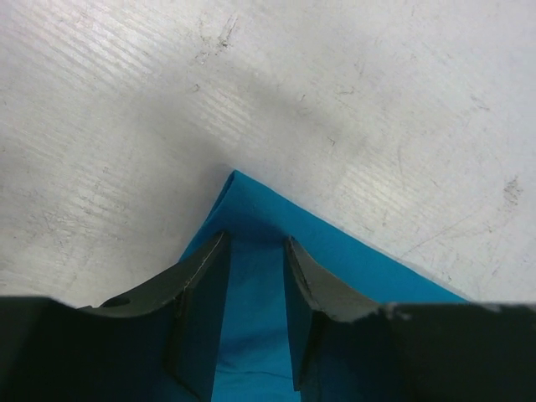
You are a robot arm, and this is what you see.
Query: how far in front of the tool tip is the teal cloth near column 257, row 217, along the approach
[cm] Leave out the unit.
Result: 1.4
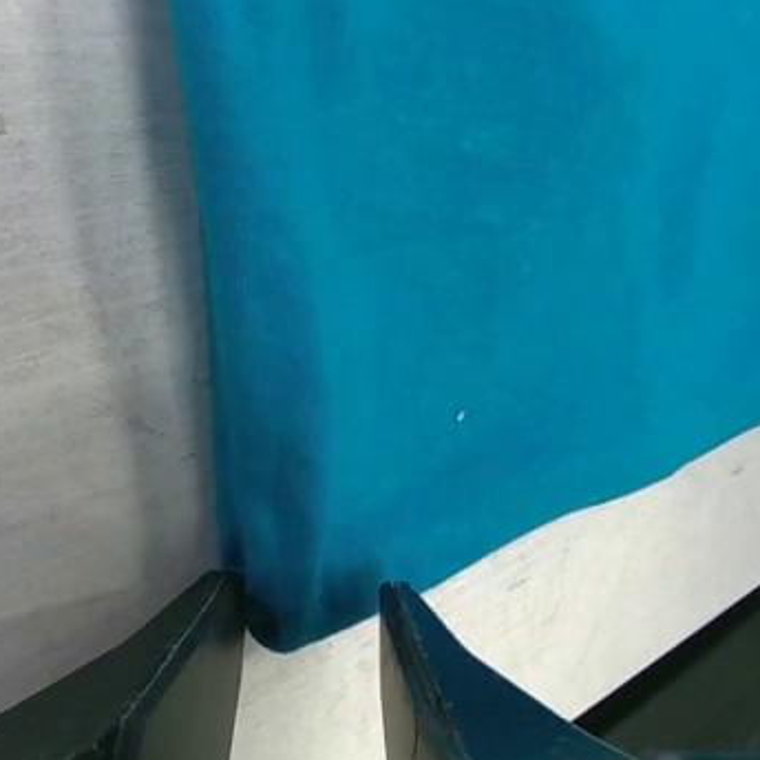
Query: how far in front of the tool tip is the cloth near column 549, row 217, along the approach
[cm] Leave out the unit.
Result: 6.5
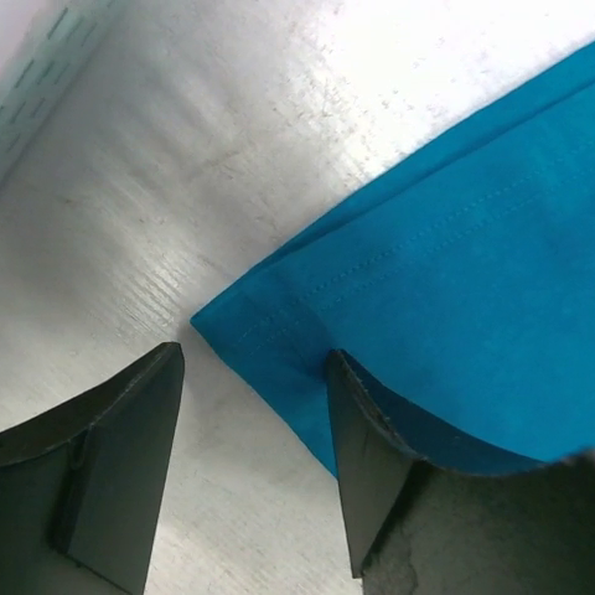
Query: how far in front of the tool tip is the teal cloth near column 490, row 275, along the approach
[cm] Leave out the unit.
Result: 1.6
